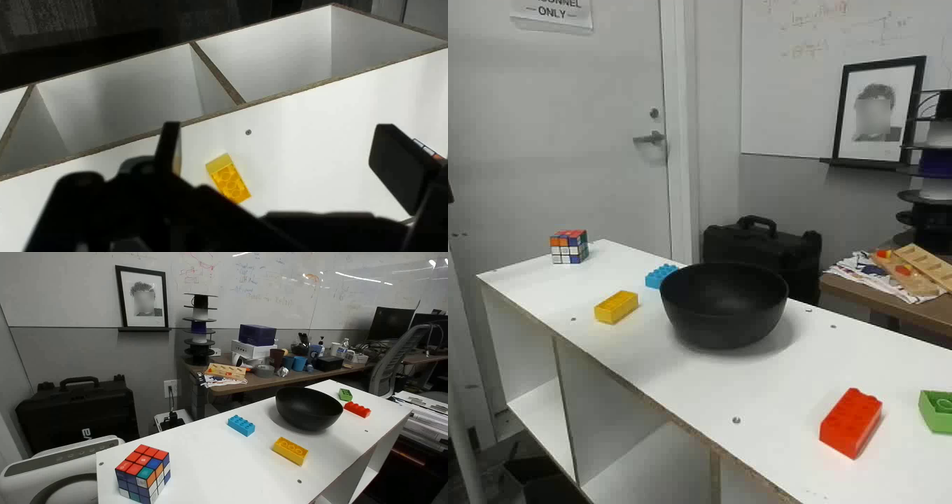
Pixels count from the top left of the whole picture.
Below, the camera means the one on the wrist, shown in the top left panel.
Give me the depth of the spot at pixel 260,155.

It's about 18.3 in away.

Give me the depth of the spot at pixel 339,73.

It's about 29.8 in away.

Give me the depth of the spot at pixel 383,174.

It's about 6.0 in away.

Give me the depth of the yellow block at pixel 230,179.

It's about 17.4 in away.

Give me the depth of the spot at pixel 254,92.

It's about 30.3 in away.

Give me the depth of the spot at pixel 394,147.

It's about 5.7 in away.

